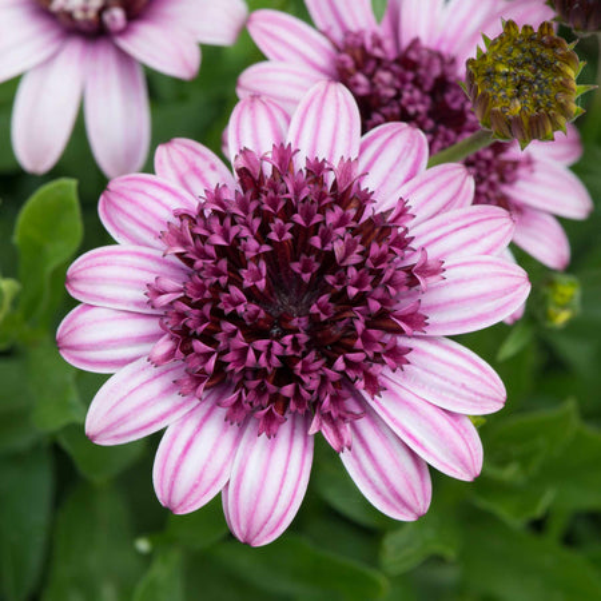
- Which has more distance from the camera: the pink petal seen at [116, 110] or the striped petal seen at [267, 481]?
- The pink petal
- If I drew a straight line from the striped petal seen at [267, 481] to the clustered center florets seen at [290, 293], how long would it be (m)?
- Roughly 0.025 meters
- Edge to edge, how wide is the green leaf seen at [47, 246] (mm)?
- Roughly 8 millimeters
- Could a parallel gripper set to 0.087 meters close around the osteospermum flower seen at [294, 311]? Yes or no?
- Yes
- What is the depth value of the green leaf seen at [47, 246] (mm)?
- Roughly 184 millimeters
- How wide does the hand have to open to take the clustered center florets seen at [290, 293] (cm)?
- Roughly 3.0 centimeters
